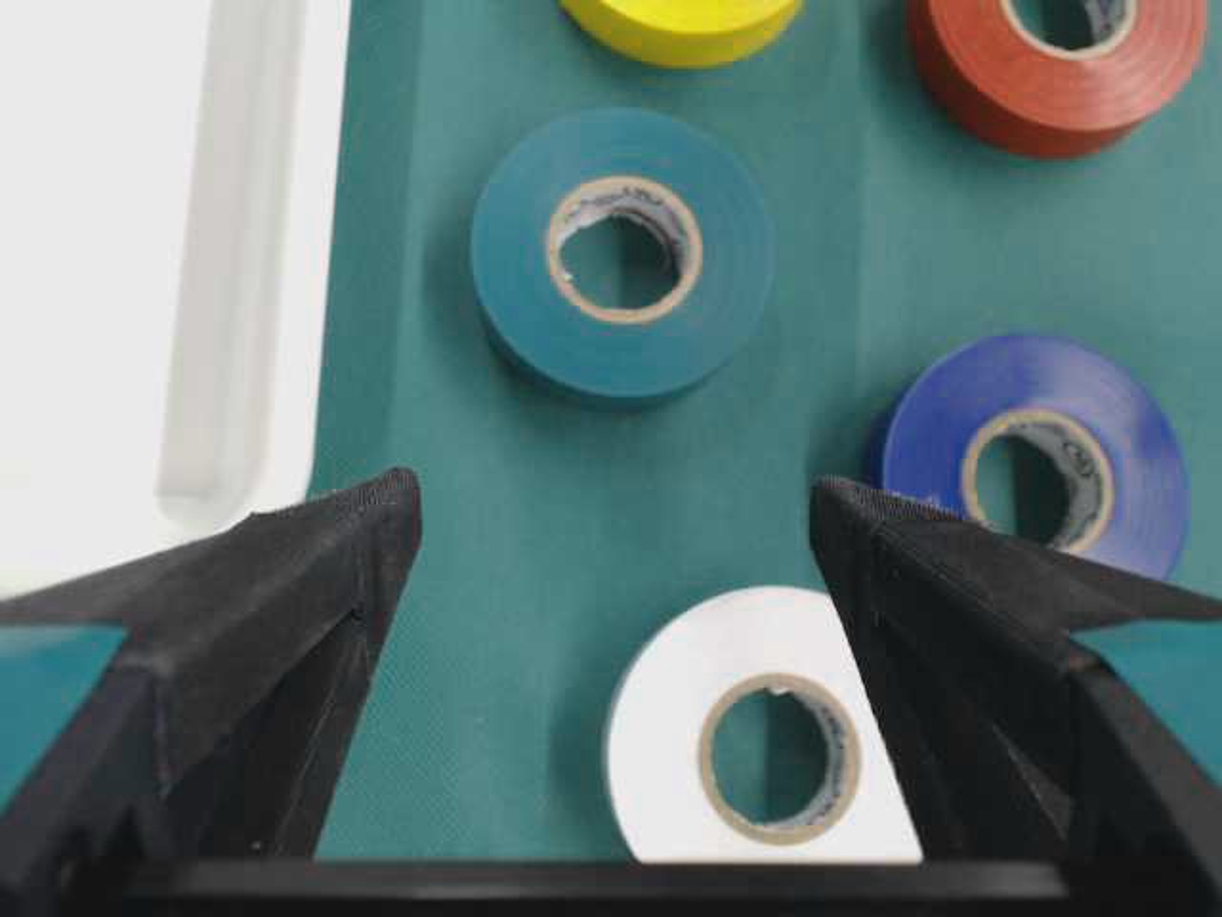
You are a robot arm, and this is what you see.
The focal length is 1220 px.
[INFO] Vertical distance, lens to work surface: 28.9 centimetres
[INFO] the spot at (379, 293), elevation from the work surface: 0.0 centimetres
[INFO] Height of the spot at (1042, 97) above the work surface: 1.9 centimetres
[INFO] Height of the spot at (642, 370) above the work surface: 1.7 centimetres
